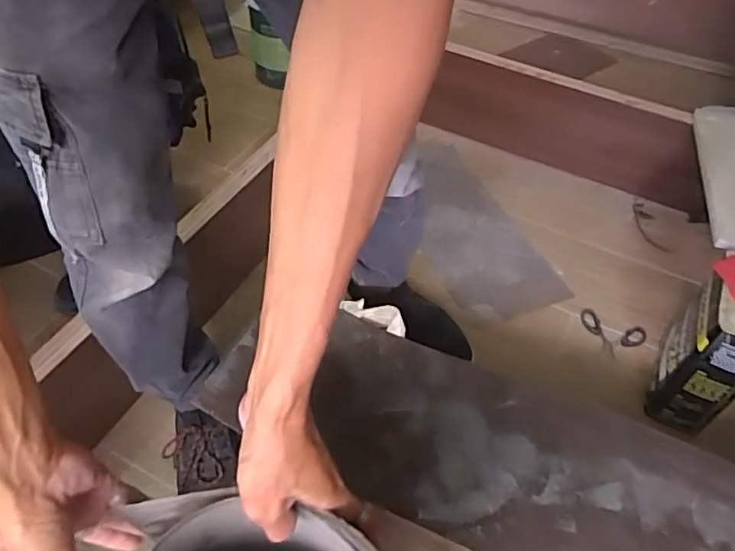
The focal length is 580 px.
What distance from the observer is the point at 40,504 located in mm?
337

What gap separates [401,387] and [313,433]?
0.384 meters

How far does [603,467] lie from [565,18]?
5.150 ft

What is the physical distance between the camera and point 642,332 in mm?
1059

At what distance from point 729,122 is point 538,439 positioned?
31.48 inches

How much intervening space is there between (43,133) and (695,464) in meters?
0.762

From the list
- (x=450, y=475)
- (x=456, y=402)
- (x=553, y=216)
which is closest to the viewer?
(x=450, y=475)

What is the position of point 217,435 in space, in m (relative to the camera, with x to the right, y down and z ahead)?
(-0.206, 0.219, 0.798)

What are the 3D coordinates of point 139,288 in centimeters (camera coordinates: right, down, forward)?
(-23.3, 1.4, 59.4)

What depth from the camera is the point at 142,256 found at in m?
0.569

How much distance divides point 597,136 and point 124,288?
1.439 meters

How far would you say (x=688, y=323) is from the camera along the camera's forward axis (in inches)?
35.41

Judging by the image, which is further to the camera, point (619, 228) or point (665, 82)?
point (665, 82)

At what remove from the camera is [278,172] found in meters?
0.327

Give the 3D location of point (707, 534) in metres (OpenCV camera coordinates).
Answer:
(0.357, 0.272, 0.611)

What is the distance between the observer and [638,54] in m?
1.699

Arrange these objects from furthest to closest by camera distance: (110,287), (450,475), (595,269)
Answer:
(595,269), (450,475), (110,287)

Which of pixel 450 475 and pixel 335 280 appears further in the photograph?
pixel 450 475

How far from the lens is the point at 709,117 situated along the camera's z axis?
113.3 cm

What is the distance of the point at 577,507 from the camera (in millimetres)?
623

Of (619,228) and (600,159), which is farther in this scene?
(600,159)

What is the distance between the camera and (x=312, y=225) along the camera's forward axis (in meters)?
0.318

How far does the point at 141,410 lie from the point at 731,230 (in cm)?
97.4
